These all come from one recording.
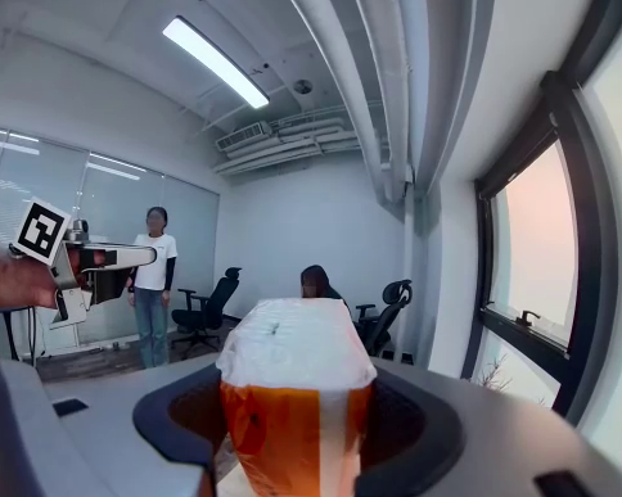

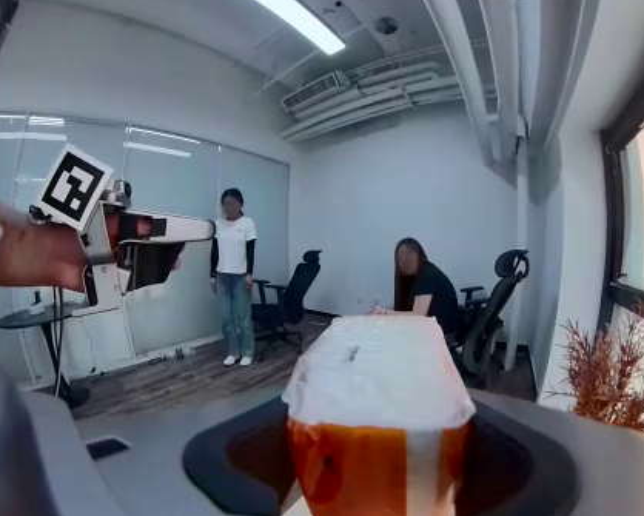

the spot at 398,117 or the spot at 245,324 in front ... the spot at 245,324
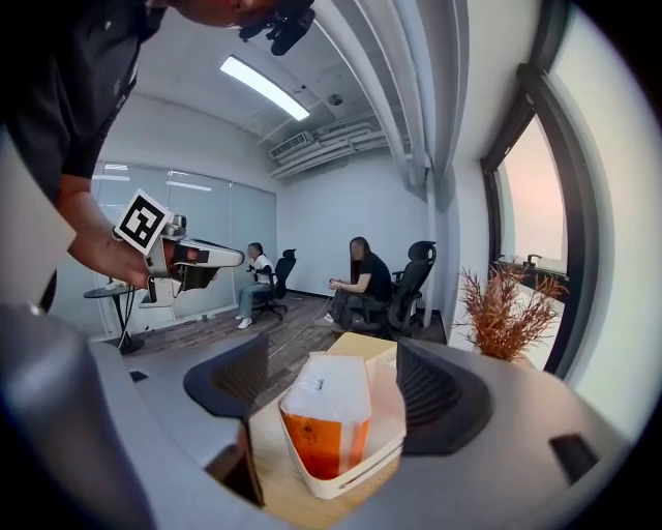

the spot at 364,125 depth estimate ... 1.9 metres
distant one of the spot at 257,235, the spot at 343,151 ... the spot at 257,235
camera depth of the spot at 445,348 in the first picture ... 1.1 metres
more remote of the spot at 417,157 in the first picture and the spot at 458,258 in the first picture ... the spot at 417,157 in the first picture
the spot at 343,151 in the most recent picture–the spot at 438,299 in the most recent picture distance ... 2.9 metres
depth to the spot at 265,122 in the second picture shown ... 3.2 metres
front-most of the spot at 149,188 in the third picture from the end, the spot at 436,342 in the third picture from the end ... the spot at 436,342 in the third picture from the end
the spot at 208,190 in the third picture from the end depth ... 3.1 metres
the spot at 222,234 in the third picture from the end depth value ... 3.4 metres
